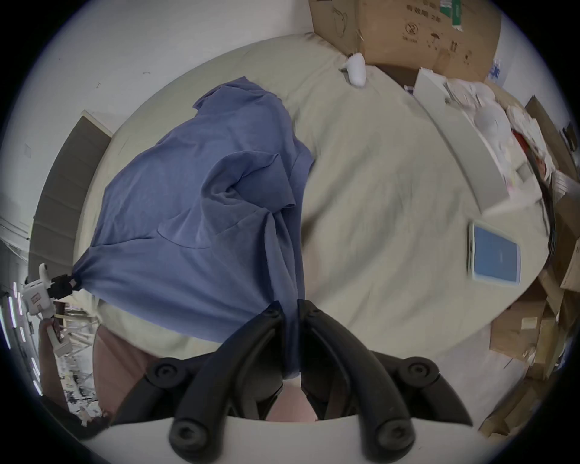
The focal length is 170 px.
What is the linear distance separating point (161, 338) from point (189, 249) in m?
0.152

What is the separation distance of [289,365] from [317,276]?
0.090m

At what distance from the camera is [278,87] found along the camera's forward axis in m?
0.266

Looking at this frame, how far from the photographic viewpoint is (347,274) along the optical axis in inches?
6.22

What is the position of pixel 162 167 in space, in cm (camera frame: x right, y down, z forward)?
(-23.0, -11.7, 23.8)

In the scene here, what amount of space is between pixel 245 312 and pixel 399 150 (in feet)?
0.890

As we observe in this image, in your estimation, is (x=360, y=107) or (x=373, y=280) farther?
(x=360, y=107)

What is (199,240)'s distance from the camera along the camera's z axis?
18.4cm

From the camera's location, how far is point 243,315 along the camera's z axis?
0.159 metres

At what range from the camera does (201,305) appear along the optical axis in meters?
0.168

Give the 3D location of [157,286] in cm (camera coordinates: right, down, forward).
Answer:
(-17.9, 7.3, 17.9)

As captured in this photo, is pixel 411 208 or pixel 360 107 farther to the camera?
pixel 360 107

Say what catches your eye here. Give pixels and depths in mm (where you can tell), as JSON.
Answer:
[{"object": "tablet", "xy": [494, 255]}, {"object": "shirt", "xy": [195, 204], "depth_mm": 204}]

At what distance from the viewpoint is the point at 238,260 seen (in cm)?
15.8

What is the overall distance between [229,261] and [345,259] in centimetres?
11.4

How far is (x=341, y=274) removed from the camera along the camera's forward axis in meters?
0.159

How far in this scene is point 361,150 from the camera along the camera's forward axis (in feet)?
0.627
